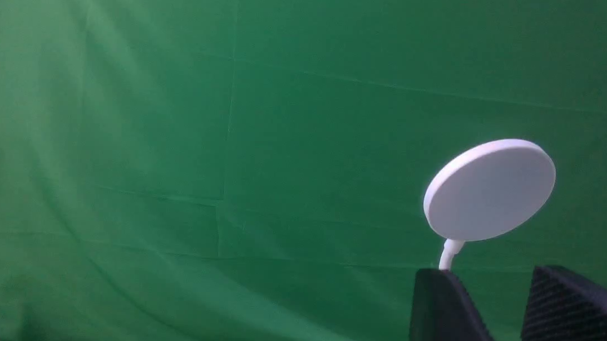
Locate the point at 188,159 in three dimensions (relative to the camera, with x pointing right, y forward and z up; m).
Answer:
(-0.145, 0.633, 0.014)

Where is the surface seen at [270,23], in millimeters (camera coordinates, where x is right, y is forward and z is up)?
(-41, 616, 180)

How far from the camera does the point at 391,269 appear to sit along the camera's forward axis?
698 millimetres

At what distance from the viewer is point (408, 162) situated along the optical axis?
0.677 m

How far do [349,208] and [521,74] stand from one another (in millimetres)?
284

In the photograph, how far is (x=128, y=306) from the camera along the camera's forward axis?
0.629 meters

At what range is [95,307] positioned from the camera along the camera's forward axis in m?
0.621

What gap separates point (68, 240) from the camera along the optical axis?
611mm

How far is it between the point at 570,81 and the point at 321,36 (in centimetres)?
33.3

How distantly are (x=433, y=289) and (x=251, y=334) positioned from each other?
1.923 ft

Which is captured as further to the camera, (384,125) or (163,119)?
(384,125)

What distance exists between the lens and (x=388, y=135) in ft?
2.188

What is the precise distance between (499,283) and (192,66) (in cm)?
52.0

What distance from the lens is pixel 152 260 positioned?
0.624 meters

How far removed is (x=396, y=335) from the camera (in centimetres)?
70.7

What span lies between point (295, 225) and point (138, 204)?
7.97 inches

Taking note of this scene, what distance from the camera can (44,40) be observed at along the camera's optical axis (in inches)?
23.36

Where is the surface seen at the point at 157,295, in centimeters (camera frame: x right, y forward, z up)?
(-18.2, 62.4, -15.6)

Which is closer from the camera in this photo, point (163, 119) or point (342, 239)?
point (163, 119)

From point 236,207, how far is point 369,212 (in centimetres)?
18.0
